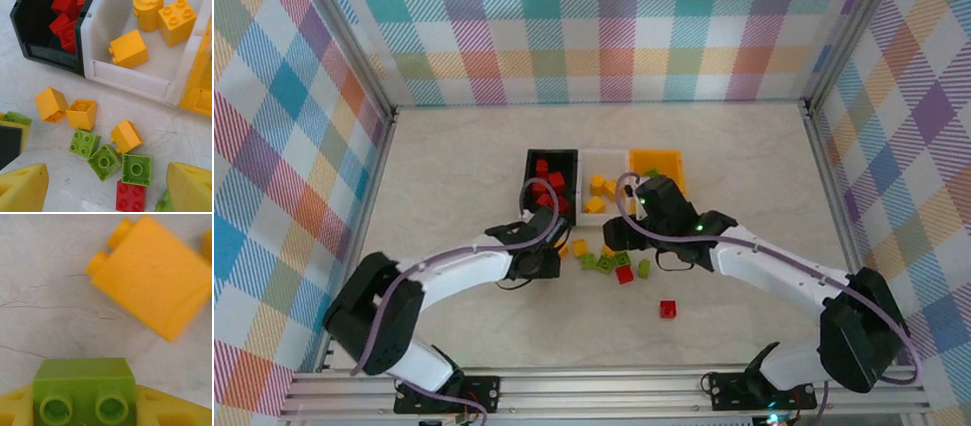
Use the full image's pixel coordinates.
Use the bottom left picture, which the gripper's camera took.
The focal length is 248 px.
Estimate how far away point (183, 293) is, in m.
0.090
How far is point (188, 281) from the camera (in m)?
0.089
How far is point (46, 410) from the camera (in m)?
0.074
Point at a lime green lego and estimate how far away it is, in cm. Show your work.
Pixel: (83, 383)
Opposite edges: (33, 406), (135, 406)
Apparent span = 135 - 33 = 102 px
Real span ≈ 3.1 cm
Depth = focal length * real span / apparent span = 248 * 3.1 / 102 = 7.5 cm
